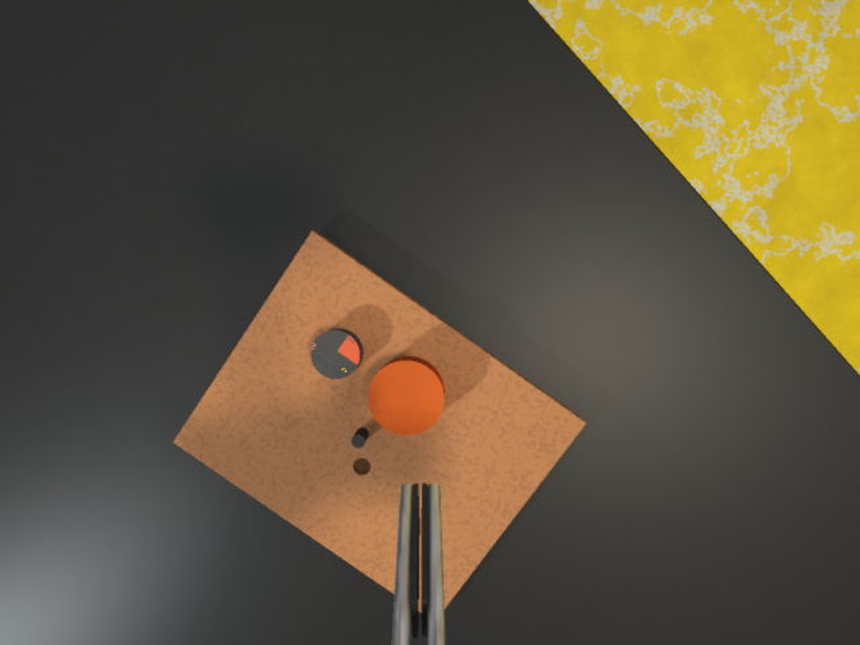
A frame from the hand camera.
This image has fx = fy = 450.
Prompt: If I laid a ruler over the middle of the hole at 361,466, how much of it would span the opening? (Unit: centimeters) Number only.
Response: 1.0

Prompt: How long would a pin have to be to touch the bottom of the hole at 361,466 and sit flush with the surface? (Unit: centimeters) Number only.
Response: 0.4

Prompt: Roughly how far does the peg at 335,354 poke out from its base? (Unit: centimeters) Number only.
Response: 1.0

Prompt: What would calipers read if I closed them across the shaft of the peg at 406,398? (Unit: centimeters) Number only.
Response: 3.9

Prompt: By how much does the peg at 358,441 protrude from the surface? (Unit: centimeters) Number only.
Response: 1.2

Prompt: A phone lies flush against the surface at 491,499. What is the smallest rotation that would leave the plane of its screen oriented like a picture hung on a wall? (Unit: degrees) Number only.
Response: 90

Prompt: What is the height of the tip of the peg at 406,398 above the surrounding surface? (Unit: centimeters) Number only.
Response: 1.4

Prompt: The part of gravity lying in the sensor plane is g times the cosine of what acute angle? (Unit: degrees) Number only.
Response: 84

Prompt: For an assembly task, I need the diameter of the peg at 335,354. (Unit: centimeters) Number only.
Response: 2.6

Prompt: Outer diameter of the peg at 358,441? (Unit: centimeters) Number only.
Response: 0.7

